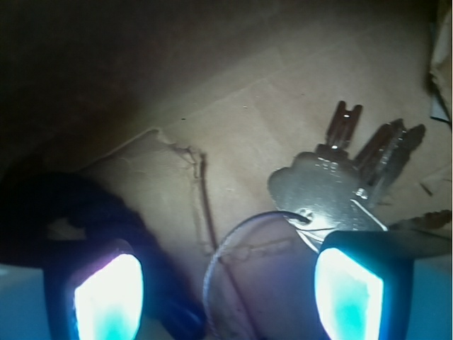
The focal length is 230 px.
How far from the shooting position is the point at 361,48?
0.09 meters

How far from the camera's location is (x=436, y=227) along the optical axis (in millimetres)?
78

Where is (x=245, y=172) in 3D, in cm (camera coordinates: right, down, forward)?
(1.2, 0.0, 9.3)

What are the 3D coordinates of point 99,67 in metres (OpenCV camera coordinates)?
(-0.046, -0.042, 0.090)

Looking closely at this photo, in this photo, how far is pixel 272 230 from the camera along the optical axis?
0.09 m

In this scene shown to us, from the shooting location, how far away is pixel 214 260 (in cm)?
8.9

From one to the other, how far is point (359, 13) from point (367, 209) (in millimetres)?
84

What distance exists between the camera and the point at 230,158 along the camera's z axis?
0.10 metres

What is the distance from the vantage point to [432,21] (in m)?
0.09

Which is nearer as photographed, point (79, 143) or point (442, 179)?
point (442, 179)

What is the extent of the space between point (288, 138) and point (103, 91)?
3.10 inches

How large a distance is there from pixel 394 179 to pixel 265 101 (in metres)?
0.06

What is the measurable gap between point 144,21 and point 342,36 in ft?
0.27

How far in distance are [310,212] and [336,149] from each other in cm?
2.6

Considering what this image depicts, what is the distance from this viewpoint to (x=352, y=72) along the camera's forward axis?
3.60 inches

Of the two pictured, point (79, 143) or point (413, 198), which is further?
point (79, 143)

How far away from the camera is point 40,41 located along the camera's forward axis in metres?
0.07

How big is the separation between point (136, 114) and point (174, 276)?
2.76 inches

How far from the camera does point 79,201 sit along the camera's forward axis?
0.318ft

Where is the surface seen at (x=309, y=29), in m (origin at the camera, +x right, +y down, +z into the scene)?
(0.040, -0.061, 0.096)
